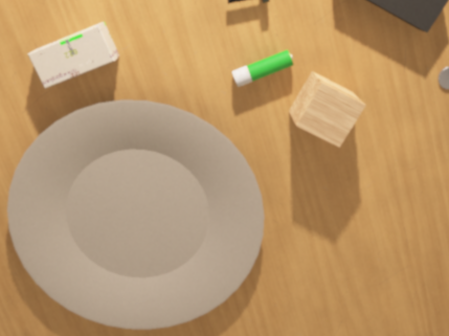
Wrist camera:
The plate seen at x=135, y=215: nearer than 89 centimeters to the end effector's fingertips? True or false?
True

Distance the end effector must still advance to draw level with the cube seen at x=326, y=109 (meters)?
0.296 meters more.

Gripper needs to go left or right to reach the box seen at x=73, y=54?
It's left for the box seen at x=73, y=54.

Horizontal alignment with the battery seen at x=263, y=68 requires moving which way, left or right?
The answer is right.

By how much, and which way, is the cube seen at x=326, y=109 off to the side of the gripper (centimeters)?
From here, 8.9 centimeters right.

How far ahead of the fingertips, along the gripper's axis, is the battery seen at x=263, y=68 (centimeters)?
Around 32.2 centimeters to go.

